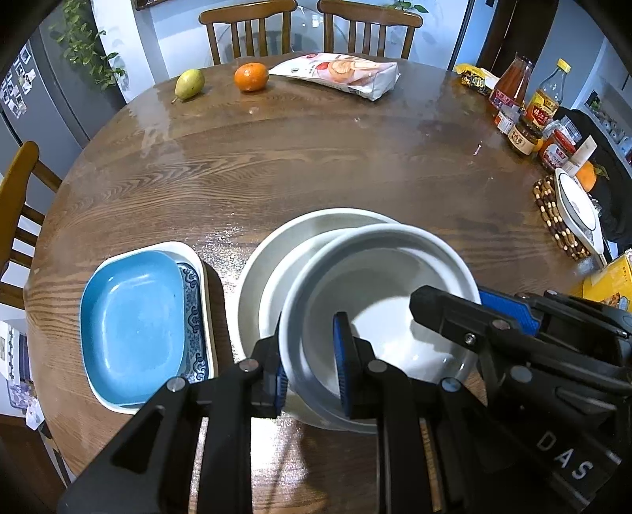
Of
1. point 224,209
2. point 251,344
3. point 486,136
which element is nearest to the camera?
point 251,344

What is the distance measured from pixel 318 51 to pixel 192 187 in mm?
1301

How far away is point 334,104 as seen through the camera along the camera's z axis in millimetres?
326

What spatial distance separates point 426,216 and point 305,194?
0.430 feet

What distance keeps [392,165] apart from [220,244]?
0.215 metres

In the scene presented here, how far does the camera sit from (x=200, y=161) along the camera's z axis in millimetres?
267

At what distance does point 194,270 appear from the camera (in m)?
0.185

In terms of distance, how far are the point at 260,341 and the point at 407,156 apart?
28.7 centimetres

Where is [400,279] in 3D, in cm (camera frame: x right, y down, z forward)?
(4.2, 1.1, 11.8)

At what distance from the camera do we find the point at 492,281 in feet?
0.693

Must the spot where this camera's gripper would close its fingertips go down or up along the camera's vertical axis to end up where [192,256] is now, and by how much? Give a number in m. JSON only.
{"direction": "up", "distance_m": 0.037}

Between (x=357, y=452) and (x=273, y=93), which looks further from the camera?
(x=273, y=93)

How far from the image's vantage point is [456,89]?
0.414m

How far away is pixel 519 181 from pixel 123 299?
563mm

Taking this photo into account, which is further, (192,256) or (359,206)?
(359,206)

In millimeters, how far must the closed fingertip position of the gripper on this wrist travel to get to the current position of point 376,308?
33

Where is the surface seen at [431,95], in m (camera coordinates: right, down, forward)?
(0.234, -0.335, 0.375)

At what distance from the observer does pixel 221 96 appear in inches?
13.46

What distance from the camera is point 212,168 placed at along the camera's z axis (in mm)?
261

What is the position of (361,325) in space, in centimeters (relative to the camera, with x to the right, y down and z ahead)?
(2.3, 3.5, 12.2)

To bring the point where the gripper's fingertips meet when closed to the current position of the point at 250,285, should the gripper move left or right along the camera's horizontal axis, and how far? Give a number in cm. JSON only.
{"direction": "left", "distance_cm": 4.1}

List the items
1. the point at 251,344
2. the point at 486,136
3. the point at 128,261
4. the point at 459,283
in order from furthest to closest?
the point at 486,136
the point at 128,261
the point at 251,344
the point at 459,283

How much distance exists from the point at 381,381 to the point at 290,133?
0.307m

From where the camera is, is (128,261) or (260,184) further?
(260,184)

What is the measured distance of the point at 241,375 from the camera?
0.072m

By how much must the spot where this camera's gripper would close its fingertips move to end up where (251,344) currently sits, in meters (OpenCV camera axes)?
(-0.038, 0.015, 0.002)

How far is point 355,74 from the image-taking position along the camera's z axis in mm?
295
